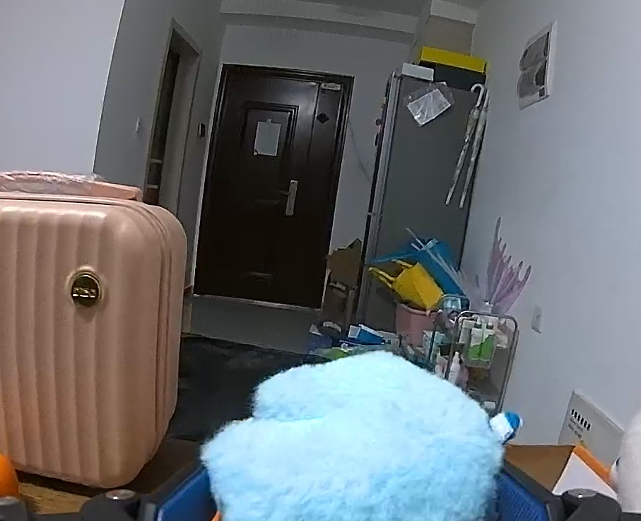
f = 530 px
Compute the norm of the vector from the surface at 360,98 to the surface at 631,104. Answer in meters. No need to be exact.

3.5

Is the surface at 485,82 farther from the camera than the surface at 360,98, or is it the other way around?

surface at 360,98

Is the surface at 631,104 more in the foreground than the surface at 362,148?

Yes.

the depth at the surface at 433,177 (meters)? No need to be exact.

2.9

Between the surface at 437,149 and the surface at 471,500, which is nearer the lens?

surface at 471,500

